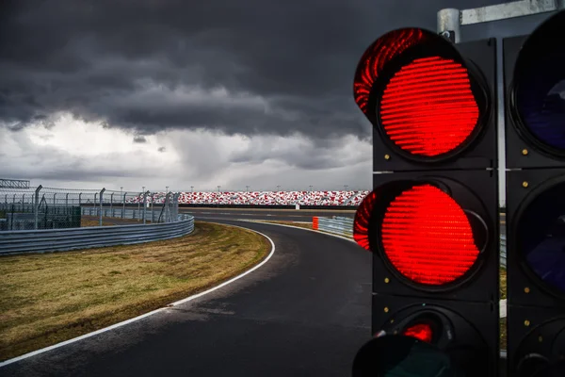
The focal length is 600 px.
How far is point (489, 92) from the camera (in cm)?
117.3
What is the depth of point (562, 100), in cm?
116.3
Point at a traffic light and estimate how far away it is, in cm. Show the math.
Position in the image: (433, 192)
Endpoints: (419, 28), (450, 359)
Apparent span = sqrt((450 - 419)**2 + (359 - 28)**2) = 332 px
True span ~ 65.3 cm
Depth = focal length * true span / apparent span = 600 * 65.3 / 332 = 118.0 cm
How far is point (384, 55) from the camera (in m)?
1.194
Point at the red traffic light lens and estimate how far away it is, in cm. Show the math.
Position in the image: (428, 106)
Endpoints: (405, 150), (454, 60)
Apparent span = sqrt((454 - 405)**2 + (150 - 60)**2) = 102 px
True span ~ 20.1 cm
Depth = focal length * true span / apparent span = 600 * 20.1 / 102 = 118.2 cm
